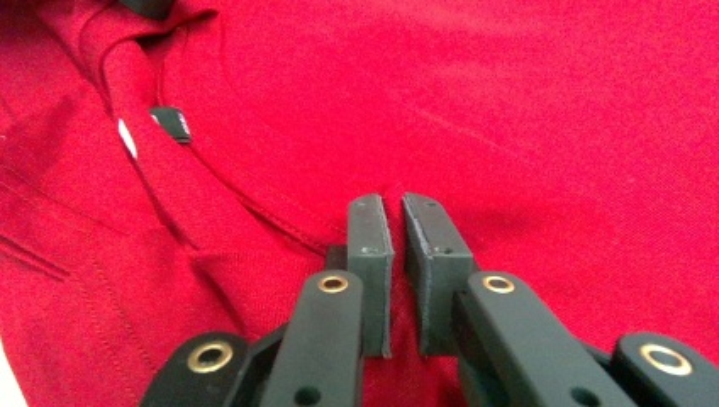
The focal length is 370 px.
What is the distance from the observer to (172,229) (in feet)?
0.36

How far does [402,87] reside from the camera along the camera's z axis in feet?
0.56

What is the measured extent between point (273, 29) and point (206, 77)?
44 mm

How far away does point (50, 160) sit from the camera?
0.14 meters

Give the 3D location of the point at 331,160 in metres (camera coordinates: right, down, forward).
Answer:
(-0.010, -0.016, 0.141)

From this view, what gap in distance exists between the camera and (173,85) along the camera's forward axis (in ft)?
0.55

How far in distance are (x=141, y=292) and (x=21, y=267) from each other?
0.04 m

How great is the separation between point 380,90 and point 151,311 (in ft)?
0.40

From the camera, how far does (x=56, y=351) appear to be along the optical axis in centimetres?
8.6

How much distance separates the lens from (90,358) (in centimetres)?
8.4

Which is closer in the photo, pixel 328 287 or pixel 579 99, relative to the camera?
pixel 328 287

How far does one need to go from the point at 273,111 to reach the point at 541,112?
117mm

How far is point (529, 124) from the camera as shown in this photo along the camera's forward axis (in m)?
0.15

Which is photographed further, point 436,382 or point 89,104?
point 89,104

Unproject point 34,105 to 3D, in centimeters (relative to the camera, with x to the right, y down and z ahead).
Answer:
(-14.4, -4.3, 16.2)

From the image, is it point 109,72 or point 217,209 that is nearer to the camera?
point 217,209

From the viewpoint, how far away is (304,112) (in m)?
0.16

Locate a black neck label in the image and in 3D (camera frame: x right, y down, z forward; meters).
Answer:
(173, 121), at (-0.070, -0.031, 0.139)

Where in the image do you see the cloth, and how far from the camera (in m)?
[550,109], 0.160 m
